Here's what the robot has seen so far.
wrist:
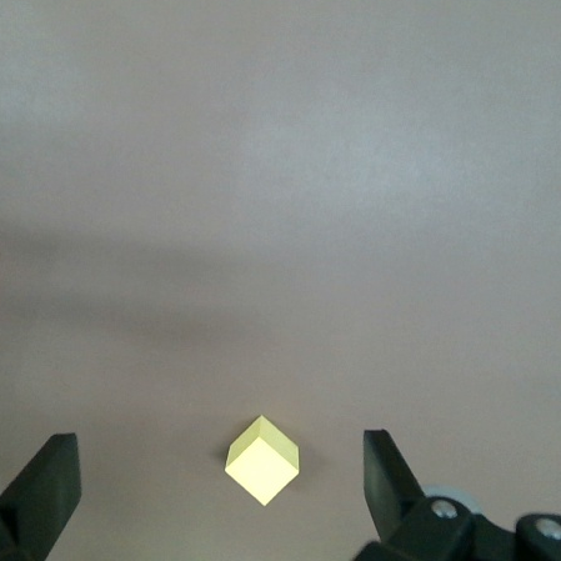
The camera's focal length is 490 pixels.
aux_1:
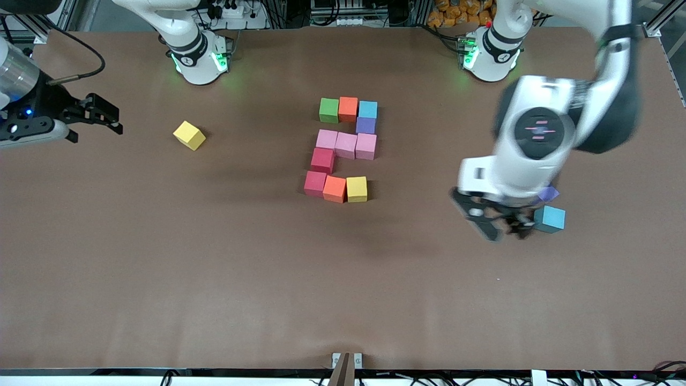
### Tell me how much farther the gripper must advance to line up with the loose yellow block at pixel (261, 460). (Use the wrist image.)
369 mm

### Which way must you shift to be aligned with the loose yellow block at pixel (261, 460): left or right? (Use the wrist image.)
right

